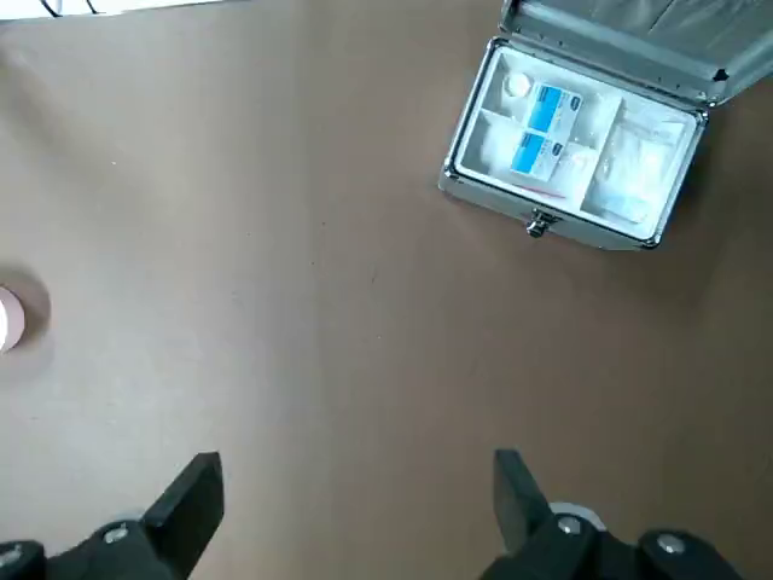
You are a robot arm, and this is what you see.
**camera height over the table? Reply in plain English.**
The camera is at 63.2cm.

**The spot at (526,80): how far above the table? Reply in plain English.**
Its height is 9.8cm.

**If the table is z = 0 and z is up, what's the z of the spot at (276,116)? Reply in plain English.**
It's 0.0cm up.

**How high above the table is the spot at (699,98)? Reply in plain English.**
It's 11.5cm up.

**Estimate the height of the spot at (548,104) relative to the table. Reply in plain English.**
It's 11.6cm up.

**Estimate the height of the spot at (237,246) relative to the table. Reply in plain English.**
Its height is 0.0cm.

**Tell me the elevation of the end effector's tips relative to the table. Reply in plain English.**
The drop is 48.1cm.

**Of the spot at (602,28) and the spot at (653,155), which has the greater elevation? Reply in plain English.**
It's the spot at (602,28).

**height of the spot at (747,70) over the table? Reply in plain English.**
Its height is 14.7cm.

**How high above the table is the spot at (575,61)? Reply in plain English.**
It's 11.4cm up.

